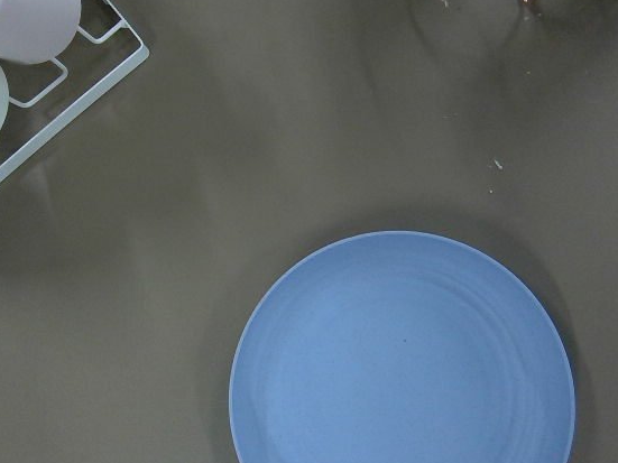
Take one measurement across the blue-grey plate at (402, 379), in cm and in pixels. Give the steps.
True size ≈ 22.8 cm
Opposite edges: (230, 377), (572, 377)
Size in pixels = 572 - 230 = 342 px
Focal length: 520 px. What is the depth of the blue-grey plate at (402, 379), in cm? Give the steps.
Depth = focal length × true size / size in pixels = 520 × 22.8 / 342 = 34.7 cm
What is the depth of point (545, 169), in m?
0.376
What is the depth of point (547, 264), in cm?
37.0
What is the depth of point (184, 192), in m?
0.392
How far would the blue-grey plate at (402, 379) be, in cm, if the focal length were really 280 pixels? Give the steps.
Depth = focal length × true size / size in pixels = 280 × 22.8 / 342 = 18.7 cm
